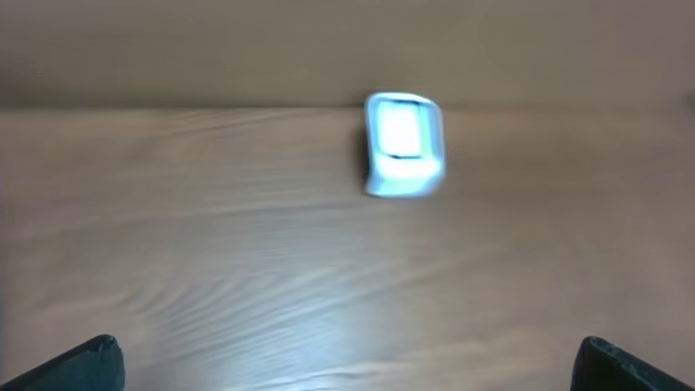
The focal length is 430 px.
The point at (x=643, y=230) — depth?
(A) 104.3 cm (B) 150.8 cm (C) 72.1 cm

C

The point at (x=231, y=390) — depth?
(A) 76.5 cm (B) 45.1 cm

B

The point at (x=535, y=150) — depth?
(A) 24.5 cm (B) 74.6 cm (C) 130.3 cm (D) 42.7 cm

B

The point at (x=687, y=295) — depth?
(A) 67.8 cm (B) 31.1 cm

A

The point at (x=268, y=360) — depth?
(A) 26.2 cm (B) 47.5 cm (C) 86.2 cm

B

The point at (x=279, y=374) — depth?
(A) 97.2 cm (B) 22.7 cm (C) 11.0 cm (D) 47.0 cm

D

